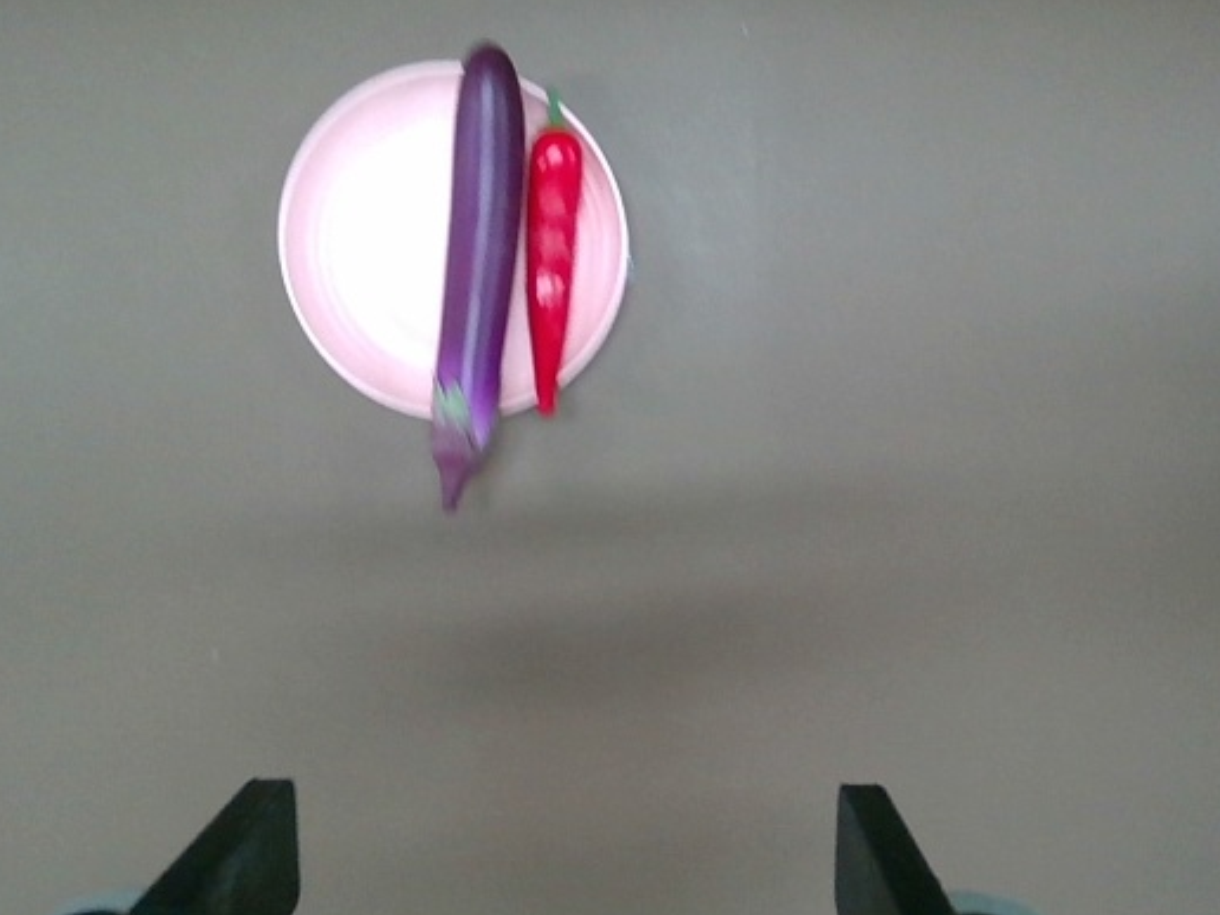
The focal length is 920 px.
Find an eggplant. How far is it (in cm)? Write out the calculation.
Location: (488, 114)
Opposite edges: (460, 496), (498, 46)
Apparent span = √((498 − 460)² + (496 − 46)²) = 452 px
Physical span ≈ 24.5 cm
Depth = focal length × physical span / apparent span = 920 × 24.5 / 452 = 49.9 cm
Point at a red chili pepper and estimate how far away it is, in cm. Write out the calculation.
Location: (556, 166)
Opposite edges: (545, 415), (557, 98)
Apparent span = √((557 − 545)² + (415 − 98)²) = 317 px
Physical span ≈ 18.0 cm
Depth = focal length × physical span / apparent span = 920 × 18.0 / 317 = 52.2 cm
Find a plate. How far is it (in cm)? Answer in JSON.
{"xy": [367, 195], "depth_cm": 53.7}
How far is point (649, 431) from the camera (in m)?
0.562
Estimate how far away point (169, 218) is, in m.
0.541
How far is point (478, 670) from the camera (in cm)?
57.6
